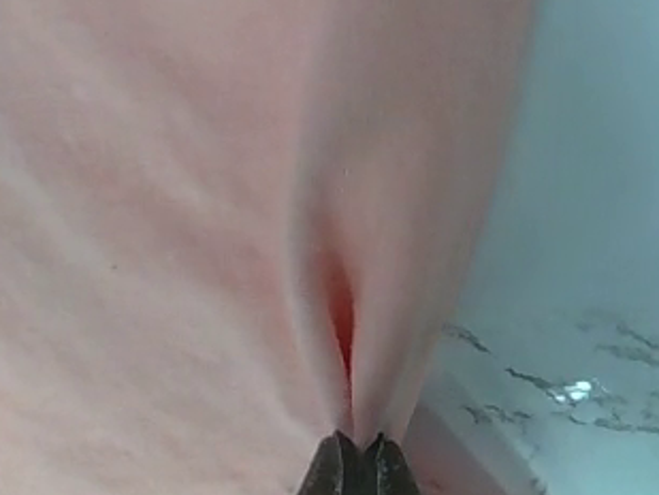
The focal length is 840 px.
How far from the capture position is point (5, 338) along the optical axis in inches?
6.95

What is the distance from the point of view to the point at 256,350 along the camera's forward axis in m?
0.16

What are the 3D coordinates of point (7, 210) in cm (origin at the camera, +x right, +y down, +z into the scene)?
(-6.1, -0.7, 16.4)

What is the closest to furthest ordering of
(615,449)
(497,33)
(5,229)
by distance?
1. (497,33)
2. (615,449)
3. (5,229)

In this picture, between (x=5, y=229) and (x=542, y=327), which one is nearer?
(x=542, y=327)

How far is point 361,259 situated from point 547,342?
0.114 feet

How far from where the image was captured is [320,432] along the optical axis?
16.0cm

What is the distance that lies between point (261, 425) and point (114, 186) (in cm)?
5.4

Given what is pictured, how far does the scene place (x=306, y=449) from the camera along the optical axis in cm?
16.4

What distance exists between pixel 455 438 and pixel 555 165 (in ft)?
0.18

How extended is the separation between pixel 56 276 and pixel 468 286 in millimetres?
81

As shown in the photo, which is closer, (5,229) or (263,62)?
(263,62)

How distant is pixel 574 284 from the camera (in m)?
0.13

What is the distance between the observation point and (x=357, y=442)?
0.490 ft

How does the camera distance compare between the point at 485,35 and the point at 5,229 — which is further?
the point at 5,229

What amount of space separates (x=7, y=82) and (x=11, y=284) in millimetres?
41

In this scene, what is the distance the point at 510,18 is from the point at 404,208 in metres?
0.03

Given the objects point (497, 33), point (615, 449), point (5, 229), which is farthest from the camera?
point (5, 229)

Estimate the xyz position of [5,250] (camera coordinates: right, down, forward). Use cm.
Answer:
(-6.4, 0.1, 16.8)

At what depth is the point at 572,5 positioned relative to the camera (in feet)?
0.39

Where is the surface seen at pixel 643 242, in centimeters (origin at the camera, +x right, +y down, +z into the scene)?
(4.9, -0.1, 12.8)

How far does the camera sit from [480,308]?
14.1 cm

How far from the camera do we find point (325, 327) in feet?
0.48
